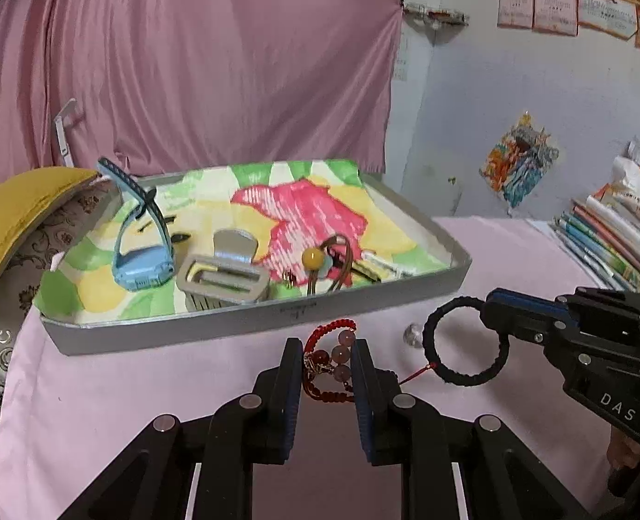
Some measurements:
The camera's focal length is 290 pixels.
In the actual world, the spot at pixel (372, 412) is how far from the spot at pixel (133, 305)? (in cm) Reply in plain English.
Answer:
19 centimeters or so.
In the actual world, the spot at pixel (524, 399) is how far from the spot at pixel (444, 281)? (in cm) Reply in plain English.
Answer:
12 centimeters or so.
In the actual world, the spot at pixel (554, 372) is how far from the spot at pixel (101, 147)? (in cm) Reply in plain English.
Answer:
154 centimeters or so.
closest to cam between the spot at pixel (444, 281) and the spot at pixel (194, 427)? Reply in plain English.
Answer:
Going with the spot at pixel (194, 427).
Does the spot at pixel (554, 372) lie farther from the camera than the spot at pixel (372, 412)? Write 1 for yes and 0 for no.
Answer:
1
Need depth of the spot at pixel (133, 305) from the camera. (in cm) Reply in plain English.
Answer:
The camera is 18 centimeters from the spot at pixel (133, 305).
